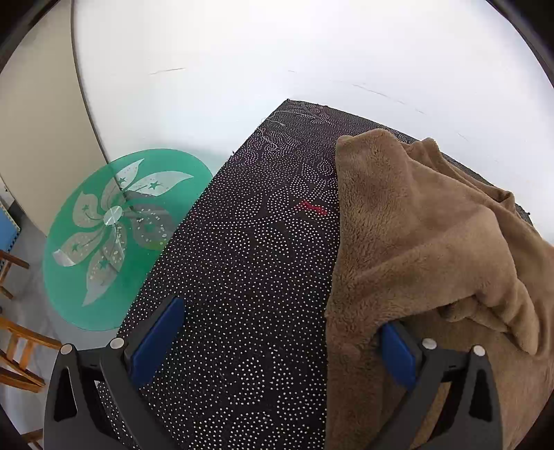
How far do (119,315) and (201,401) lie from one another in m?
0.27

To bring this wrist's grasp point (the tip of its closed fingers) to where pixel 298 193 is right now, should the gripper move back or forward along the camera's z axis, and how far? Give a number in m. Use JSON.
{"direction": "forward", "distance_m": 0.045}

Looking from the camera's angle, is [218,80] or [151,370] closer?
[151,370]

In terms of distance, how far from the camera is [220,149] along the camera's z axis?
0.46 meters

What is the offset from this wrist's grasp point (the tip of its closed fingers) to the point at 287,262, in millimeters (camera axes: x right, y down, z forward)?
(9, -16, 4)

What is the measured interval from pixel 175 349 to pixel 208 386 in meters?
0.03

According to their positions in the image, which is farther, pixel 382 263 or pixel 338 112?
pixel 338 112

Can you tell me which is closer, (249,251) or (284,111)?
(249,251)

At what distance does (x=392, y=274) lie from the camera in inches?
3.57

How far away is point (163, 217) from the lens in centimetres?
35.4

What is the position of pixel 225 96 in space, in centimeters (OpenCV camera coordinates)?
(-9.5, -27.0, 34.6)

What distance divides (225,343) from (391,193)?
13.7 centimetres

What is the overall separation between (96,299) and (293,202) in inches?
13.87

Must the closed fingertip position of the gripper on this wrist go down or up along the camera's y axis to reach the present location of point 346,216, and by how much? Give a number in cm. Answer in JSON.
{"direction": "up", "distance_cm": 4.6}

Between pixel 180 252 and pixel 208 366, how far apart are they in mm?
77

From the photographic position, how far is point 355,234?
0.12 meters

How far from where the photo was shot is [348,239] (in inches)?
4.83

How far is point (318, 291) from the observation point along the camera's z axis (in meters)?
0.12

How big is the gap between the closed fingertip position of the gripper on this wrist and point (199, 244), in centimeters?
5.8

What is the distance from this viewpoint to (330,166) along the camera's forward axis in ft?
0.67

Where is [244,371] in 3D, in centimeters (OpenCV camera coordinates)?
(-1.5, 7.1, 9.3)

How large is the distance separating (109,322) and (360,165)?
38.7 cm

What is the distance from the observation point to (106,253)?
299 millimetres

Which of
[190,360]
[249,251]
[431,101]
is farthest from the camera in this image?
[431,101]

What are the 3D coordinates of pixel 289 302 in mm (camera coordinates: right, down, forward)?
(9, 40, 119)

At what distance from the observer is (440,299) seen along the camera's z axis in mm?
74

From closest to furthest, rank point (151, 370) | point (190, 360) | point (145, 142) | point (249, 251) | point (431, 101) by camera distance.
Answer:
point (151, 370) → point (190, 360) → point (249, 251) → point (431, 101) → point (145, 142)
